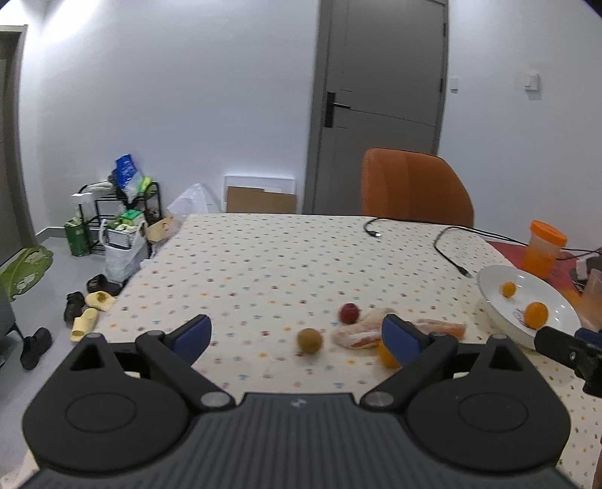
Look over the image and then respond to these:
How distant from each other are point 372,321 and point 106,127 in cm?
206.9

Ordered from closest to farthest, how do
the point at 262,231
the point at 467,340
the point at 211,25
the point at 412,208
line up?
1. the point at 467,340
2. the point at 262,231
3. the point at 412,208
4. the point at 211,25

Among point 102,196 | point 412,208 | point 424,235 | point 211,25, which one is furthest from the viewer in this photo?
point 102,196

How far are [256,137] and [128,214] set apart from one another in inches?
36.20

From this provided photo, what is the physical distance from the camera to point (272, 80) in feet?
4.763

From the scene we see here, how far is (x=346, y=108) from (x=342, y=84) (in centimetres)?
15.7

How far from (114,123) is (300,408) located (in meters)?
2.102

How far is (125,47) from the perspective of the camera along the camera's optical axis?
122.5cm

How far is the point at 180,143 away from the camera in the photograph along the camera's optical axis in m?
1.590

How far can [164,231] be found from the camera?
1612 millimetres

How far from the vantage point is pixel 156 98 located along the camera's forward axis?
1435 millimetres

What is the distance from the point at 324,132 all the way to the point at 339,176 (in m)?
0.300

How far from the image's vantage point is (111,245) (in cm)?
144.1

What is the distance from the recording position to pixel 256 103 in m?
1.513

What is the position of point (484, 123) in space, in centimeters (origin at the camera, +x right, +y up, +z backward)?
(97.8, 67.6, -112.4)

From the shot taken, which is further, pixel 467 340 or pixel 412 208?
pixel 412 208

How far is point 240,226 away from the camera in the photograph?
1.769 ft

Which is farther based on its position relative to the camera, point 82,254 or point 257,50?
point 82,254

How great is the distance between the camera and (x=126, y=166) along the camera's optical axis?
58.77 inches

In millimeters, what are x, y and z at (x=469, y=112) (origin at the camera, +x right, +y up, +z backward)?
(975, 795, -1237)

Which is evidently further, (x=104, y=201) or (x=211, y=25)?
(x=104, y=201)

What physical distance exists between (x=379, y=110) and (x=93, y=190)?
6.343 feet

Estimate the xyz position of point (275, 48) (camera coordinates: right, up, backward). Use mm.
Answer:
(-139, 1215, -1353)
